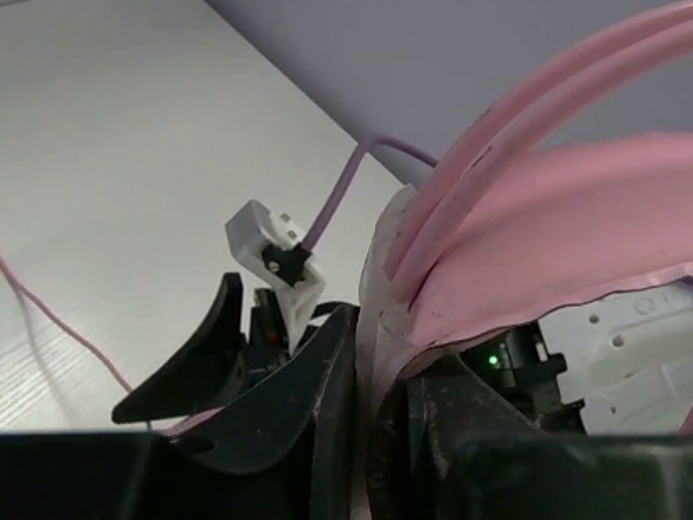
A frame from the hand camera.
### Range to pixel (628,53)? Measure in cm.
About 11.7 centimetres.

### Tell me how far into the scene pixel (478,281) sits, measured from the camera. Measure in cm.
I'd estimate 10.8 centimetres.

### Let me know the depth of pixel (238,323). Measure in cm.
42.5 centimetres.

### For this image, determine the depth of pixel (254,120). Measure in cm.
That's 84.3 centimetres.

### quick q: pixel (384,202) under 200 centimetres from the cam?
Yes.

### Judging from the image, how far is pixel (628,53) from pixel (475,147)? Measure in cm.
Best guess: 3.3 centimetres.

